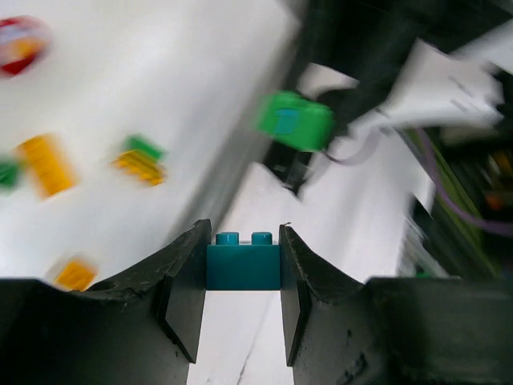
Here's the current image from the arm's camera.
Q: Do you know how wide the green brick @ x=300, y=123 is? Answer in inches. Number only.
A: 1.0
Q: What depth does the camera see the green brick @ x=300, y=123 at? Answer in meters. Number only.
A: 0.160
